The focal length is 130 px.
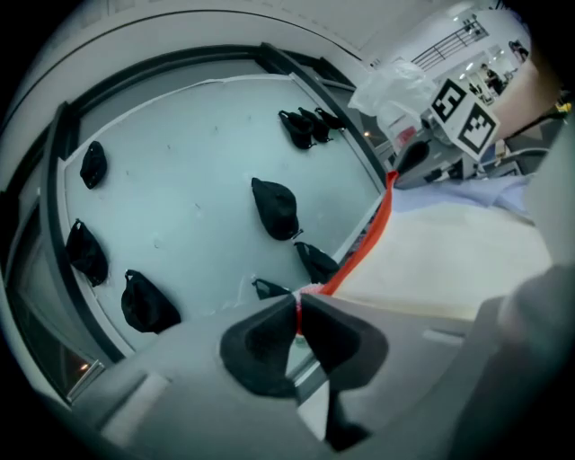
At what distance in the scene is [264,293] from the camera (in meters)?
0.422

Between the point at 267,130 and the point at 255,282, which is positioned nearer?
the point at 255,282

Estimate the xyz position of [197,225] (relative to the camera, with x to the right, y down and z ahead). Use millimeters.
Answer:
(-319, -7, 400)

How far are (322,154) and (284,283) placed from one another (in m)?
0.683

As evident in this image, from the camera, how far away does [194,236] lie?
39.1cm

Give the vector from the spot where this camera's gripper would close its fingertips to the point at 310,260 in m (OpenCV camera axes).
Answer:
(0.059, 0.074, 0.404)

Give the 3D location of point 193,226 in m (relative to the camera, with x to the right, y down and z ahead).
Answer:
(-0.329, -0.004, 0.394)

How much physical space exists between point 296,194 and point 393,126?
1.488 feet

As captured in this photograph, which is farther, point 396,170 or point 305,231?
point 305,231

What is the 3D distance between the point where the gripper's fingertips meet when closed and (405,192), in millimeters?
234

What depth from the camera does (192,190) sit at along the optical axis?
0.405 m

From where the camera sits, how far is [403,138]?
0.334 metres

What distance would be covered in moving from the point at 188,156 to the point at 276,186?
367 millimetres

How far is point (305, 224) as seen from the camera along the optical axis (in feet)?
1.910

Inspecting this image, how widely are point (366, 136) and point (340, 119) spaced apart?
0.220 meters

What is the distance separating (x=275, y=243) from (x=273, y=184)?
8.55 inches

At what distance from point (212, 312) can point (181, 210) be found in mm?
357

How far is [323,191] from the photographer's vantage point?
65.9 centimetres

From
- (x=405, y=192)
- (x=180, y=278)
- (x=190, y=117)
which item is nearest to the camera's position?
(x=405, y=192)

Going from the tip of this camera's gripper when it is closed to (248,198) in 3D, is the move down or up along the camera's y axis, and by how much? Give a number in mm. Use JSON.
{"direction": "up", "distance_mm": 166}

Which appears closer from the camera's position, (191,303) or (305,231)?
(191,303)

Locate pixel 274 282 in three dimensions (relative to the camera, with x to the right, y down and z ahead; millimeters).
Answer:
(-69, 203, 485)

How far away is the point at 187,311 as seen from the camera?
34.0 cm

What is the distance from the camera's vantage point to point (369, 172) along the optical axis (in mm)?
895

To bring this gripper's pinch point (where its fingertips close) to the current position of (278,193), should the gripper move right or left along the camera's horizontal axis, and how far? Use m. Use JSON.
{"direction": "left", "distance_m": 0.052}

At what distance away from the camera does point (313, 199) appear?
0.621 meters

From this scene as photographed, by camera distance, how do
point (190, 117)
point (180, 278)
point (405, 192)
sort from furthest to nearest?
point (190, 117) → point (180, 278) → point (405, 192)
